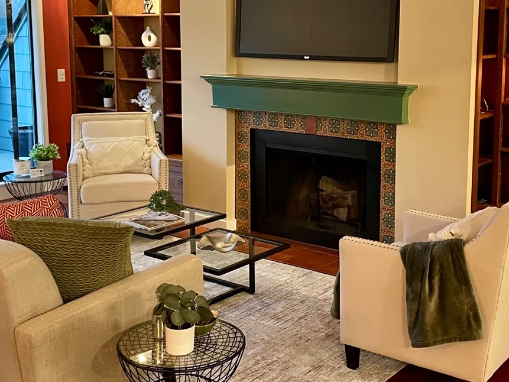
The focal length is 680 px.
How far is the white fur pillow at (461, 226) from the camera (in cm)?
308.0
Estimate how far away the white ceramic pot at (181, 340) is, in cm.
246.3
